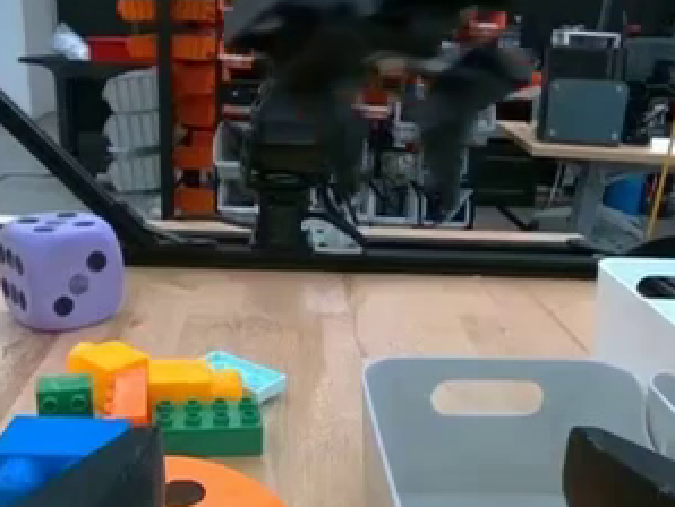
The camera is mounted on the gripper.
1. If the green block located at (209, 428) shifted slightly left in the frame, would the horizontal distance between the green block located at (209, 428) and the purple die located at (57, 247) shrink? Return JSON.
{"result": "yes"}
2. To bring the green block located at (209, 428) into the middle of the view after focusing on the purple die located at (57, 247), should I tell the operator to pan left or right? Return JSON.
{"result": "right"}
